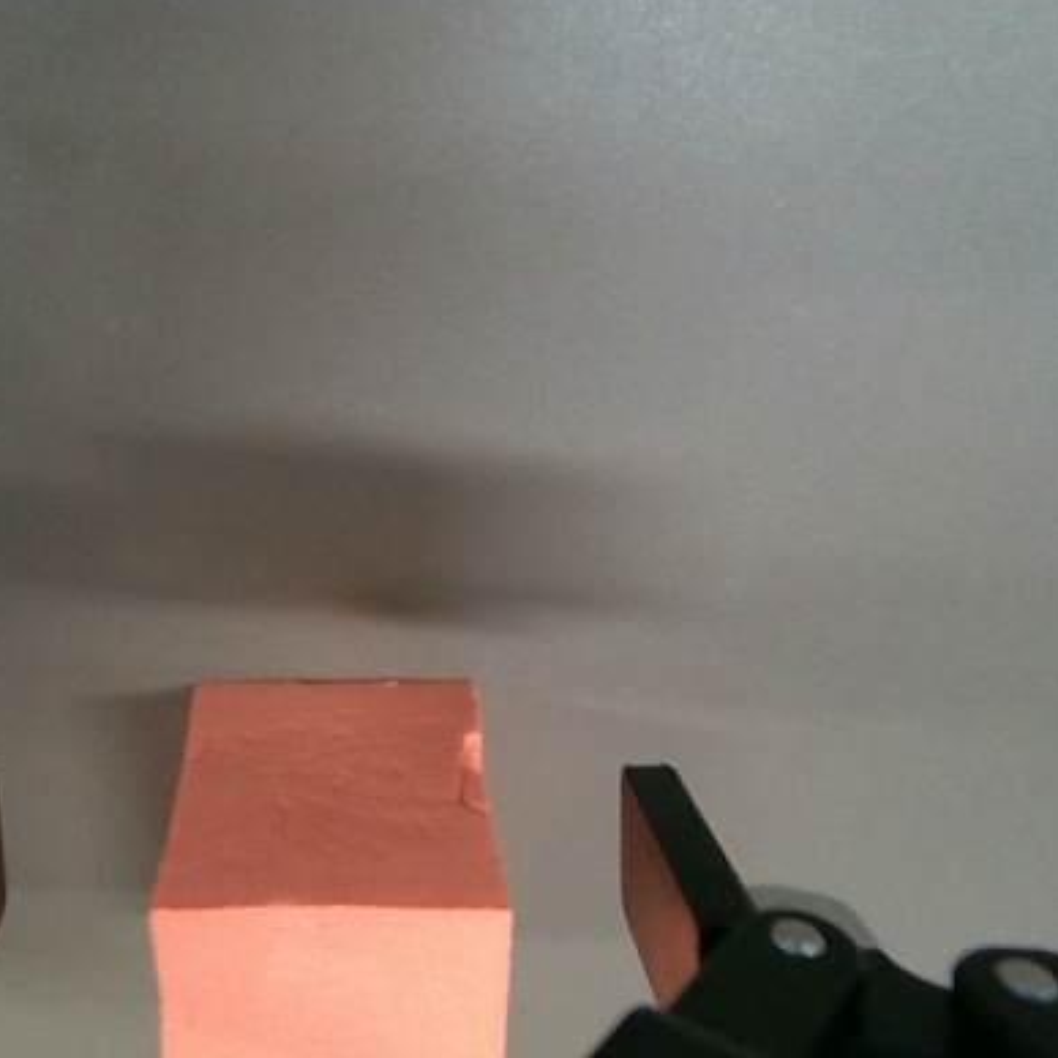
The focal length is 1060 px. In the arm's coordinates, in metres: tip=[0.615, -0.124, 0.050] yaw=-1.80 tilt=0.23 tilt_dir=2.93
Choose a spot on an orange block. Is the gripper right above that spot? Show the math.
Orange block: pixel (331, 901)
Spot straight below the gripper: (325, 610)
Gap right in the image ≈ 0.002 m
Gap up in the image ≈ -0.019 m
Image right, in the arm's axes = (cos(yaw), sin(yaw)) = (cos(-1.80), sin(-1.80)) = (-0.227, -0.974)
Image up, in the arm's axes = (-sin(yaw), cos(yaw)) = (0.974, -0.227)
Move = gap right · image right + gap up · image up = 0.002 · (-0.227, -0.974) + (-0.019) · (0.974, -0.227) = (-0.019, 0.002) m
Target = tip + move = (0.615, -0.124) + (-0.019, 0.002) = (0.596, -0.122) m
Length of the move = √((-0.019)² + 0.002²) = 0.019 m
Lined up (within 0.02 m)? 0.019 < 0.02, so yes
